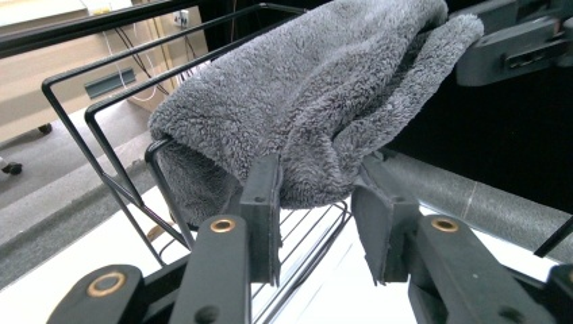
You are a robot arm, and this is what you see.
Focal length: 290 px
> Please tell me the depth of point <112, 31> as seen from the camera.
45.9 in
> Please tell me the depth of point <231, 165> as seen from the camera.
4.5 in
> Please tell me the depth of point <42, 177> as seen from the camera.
54.1 in
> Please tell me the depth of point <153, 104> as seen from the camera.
66.3 in
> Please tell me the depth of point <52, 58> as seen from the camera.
42.1 in
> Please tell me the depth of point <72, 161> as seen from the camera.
57.4 in
